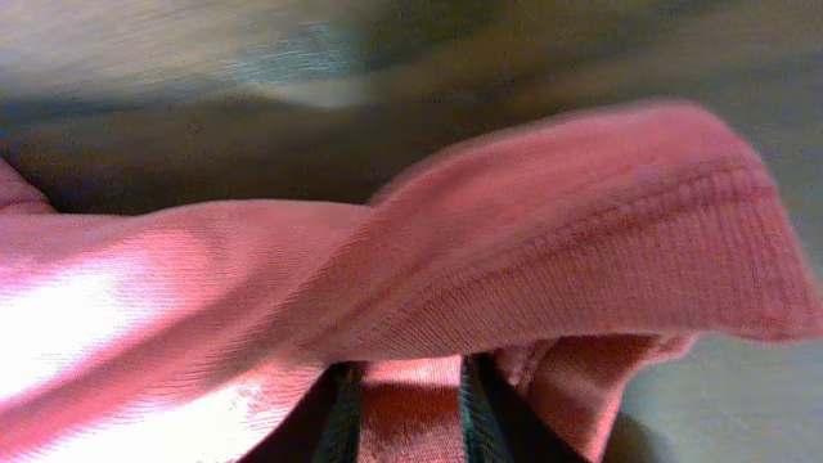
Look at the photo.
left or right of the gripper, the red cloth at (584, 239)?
right
